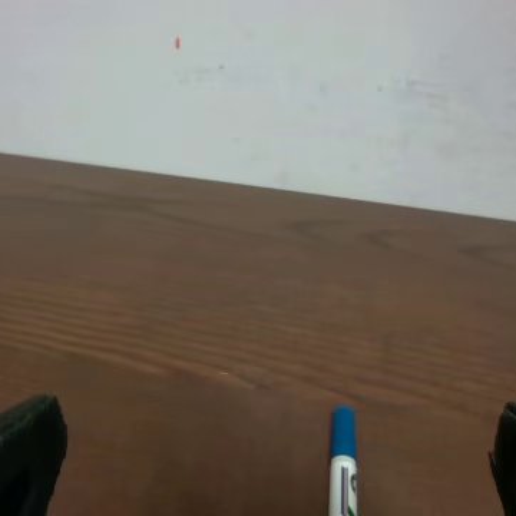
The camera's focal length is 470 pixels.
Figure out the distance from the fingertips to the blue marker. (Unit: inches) 7.1 inches
